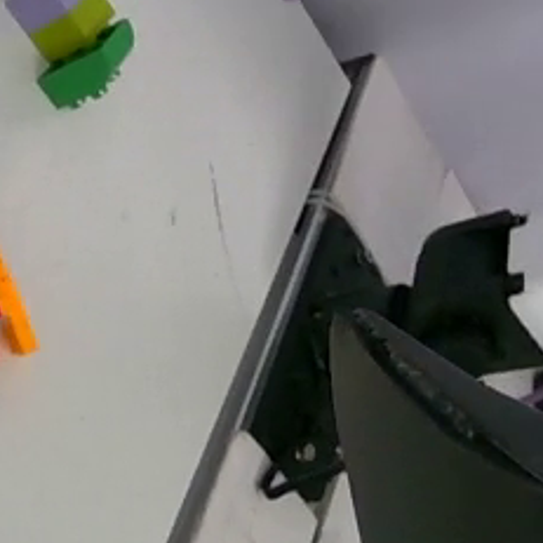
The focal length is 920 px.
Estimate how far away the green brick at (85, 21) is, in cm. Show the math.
Real size ≈ 4.4 cm
Endpoints: (42, 55), (110, 3)
Apparent size = √((110 − 42)² + (55 − 3)²) = 86 px
Depth = focal length × real size / apparent size = 920 × 4.4 / 86 = 47.1 cm
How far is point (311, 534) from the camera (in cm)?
55.1
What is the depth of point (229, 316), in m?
0.55
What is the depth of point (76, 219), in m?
0.47
